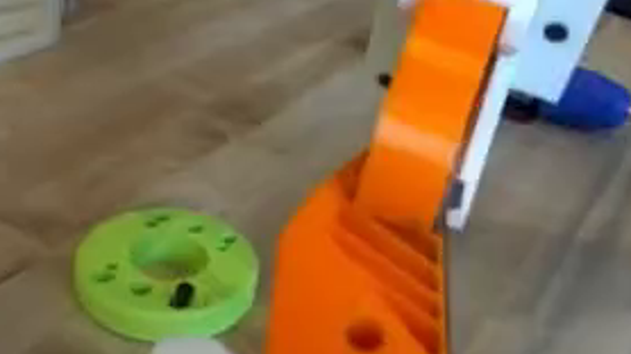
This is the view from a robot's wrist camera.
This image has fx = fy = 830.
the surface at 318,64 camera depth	70.6 centimetres
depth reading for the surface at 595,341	45.0 centimetres
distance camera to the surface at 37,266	43.4 centimetres
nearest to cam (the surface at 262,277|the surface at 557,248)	the surface at 262,277
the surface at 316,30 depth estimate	76.8 centimetres
